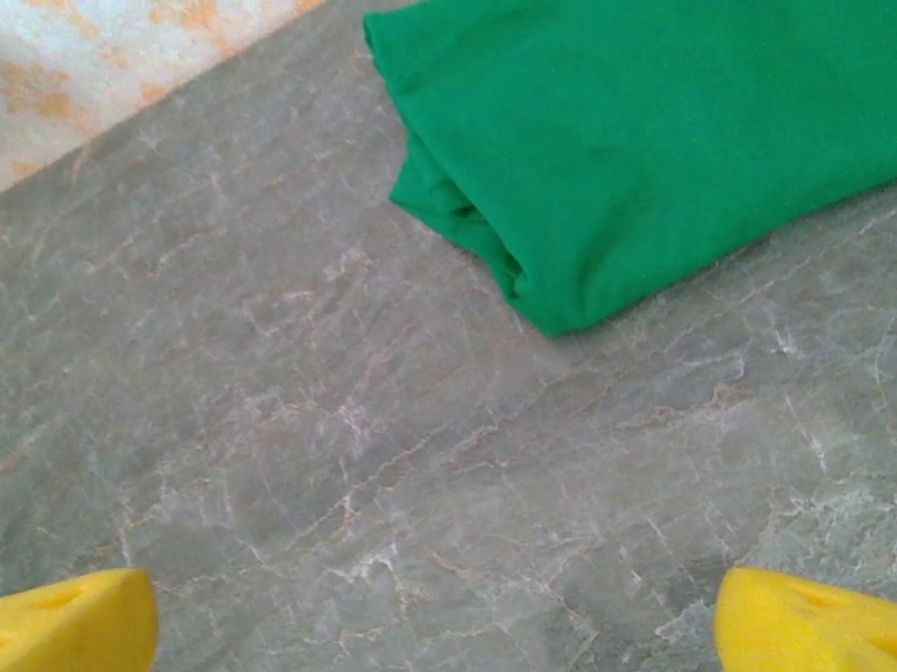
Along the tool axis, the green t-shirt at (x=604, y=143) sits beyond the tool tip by 19.6 cm.
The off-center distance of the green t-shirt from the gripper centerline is 7.0 cm right.
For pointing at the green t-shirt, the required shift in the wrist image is up.
